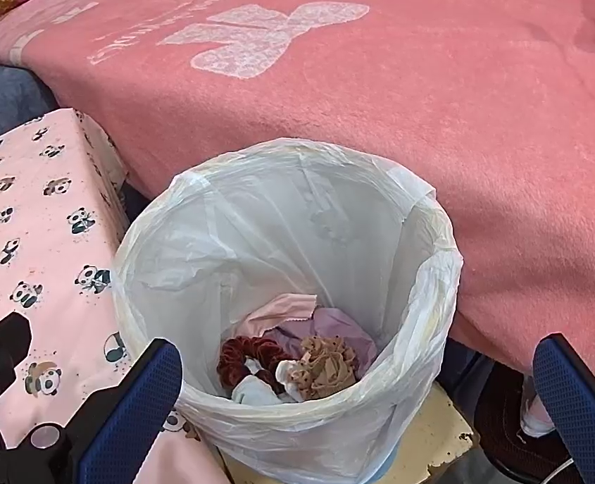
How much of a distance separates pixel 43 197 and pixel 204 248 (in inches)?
7.56

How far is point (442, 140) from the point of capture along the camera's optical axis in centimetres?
33.4

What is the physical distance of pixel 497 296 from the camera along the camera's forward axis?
0.34 meters

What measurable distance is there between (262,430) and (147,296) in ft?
0.49

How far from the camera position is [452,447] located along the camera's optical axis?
419 mm

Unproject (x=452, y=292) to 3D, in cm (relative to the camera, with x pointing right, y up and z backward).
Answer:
(9.4, -3.1, -25.5)

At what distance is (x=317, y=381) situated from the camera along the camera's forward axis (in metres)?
0.41

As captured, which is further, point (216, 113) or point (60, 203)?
point (216, 113)

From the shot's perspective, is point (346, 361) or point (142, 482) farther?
point (346, 361)

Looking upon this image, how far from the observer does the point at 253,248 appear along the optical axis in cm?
43.3

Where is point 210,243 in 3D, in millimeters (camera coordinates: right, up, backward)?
(-79, -2, -394)

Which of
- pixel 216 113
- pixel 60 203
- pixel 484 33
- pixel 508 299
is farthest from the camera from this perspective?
pixel 484 33

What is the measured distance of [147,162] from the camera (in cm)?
57.9

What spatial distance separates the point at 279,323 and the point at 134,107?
0.33 m

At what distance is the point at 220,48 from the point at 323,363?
14.85 inches

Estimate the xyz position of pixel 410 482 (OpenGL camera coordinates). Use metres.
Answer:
(0.110, -0.254, -0.399)

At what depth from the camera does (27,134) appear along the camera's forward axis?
51.0 cm

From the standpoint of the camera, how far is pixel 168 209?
0.35m

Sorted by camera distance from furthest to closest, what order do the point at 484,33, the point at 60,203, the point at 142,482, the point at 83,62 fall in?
the point at 83,62 > the point at 484,33 > the point at 60,203 > the point at 142,482

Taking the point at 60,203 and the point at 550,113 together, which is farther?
the point at 60,203

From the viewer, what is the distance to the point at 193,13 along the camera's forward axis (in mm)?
626

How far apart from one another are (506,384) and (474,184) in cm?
36.9

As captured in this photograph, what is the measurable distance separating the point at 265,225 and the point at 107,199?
18.2 centimetres
